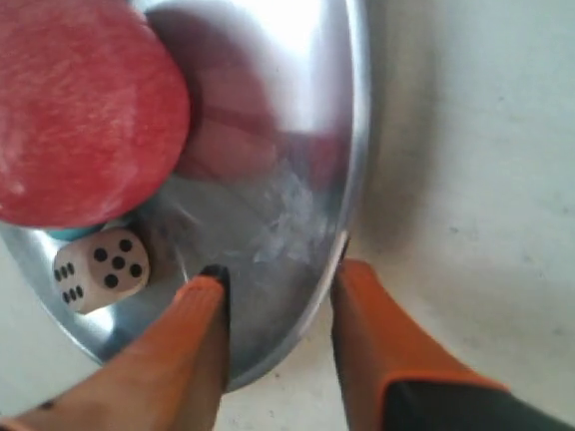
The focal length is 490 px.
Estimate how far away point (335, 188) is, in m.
0.141
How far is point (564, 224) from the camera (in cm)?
11.0
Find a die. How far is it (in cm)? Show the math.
Location: (102, 268)
Edge pixels: (57, 286), (146, 251)
Apparent span = sqrt((146 - 57)^2 + (286 - 251)^2) = 96 px
True span ≈ 3.8 cm
Depth = focal length * true span / apparent span = 490 * 3.8 / 96 = 19.4 cm
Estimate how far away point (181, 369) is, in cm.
7.3
